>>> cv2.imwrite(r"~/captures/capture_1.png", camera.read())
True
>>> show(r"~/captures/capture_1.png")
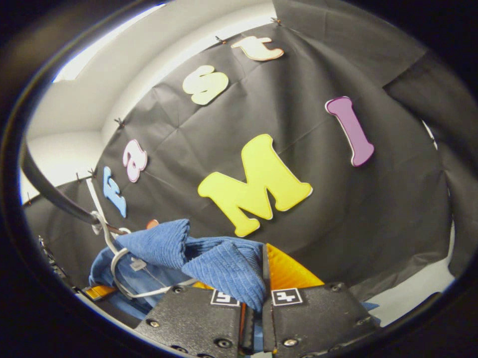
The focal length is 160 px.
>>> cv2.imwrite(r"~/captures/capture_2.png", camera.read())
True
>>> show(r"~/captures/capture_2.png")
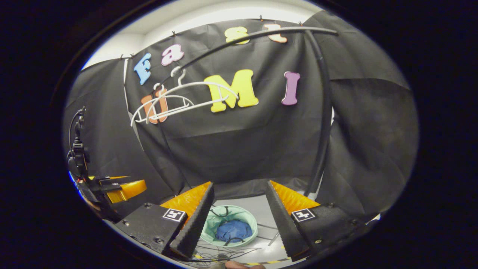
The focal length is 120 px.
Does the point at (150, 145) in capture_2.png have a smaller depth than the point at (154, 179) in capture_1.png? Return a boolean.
False

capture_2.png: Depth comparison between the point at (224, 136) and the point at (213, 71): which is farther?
The point at (224, 136).

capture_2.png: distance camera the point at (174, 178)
106.2 cm.

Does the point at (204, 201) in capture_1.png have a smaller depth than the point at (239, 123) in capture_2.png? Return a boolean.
True

